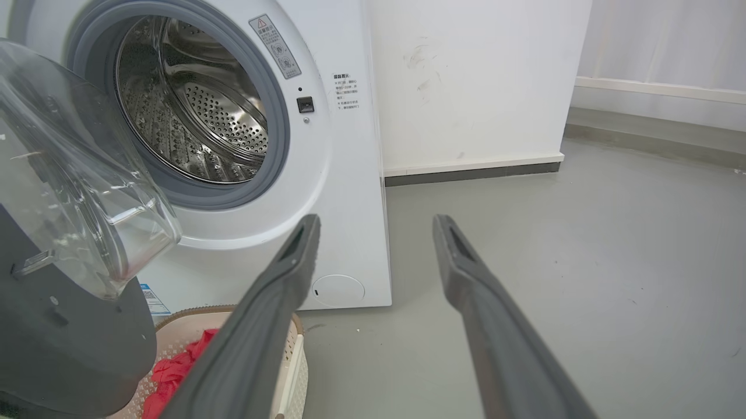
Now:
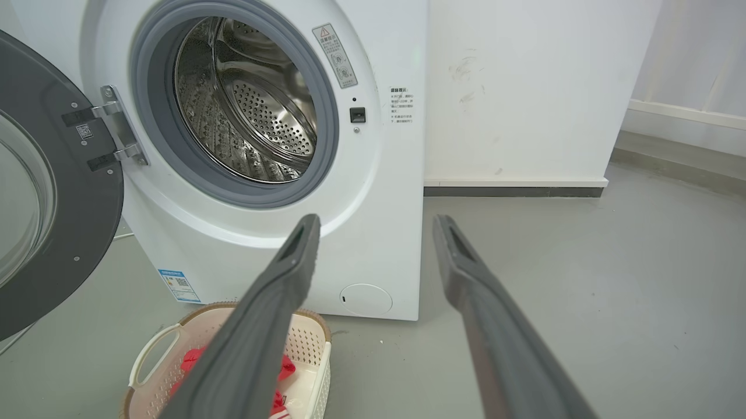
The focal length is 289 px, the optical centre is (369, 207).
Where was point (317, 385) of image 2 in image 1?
[290, 379]
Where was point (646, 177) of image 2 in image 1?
[599, 150]
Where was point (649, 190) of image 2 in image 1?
[602, 161]
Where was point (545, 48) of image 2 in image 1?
[492, 31]
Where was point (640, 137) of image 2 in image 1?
[591, 112]
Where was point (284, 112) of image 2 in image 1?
[241, 112]
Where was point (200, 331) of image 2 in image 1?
[170, 341]
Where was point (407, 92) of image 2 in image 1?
[350, 78]
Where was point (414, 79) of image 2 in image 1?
[357, 65]
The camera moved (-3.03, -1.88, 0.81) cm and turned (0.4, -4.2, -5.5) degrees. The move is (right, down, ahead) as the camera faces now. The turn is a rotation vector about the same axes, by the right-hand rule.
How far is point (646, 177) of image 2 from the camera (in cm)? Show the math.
Same point in image 1: (599, 150)
Lens distortion: too large to triangulate
Depth ≈ 115.8 cm
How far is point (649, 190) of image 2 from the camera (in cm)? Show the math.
Same point in image 1: (602, 161)
Lens distortion: too large to triangulate
Depth ≈ 107.7 cm
